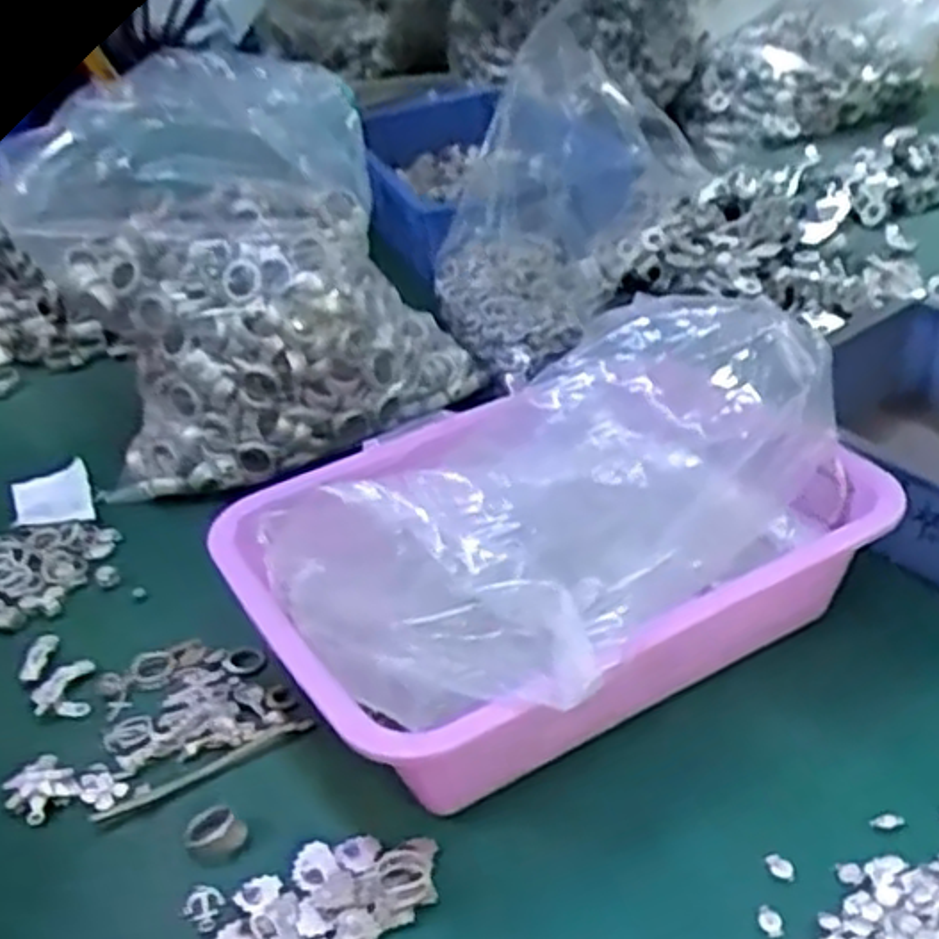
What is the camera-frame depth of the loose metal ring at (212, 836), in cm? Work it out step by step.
Edges: (184, 833), (248, 833)
True size across the line of sight ~ 2.9 cm
Size in pixels = 248 - 184 = 64 px
Focal length ~ 1100 px
Depth = focal length * true size / size in pixels = 1100 * 2.9 / 64 = 49.8 cm
